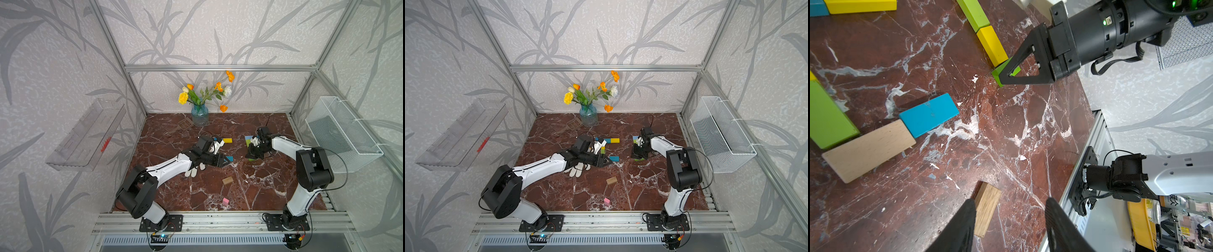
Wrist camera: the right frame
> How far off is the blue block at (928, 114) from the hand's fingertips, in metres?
0.137 m
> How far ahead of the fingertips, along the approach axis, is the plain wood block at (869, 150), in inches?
1.8 in
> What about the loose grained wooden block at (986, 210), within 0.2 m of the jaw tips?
yep
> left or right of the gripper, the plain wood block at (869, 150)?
left
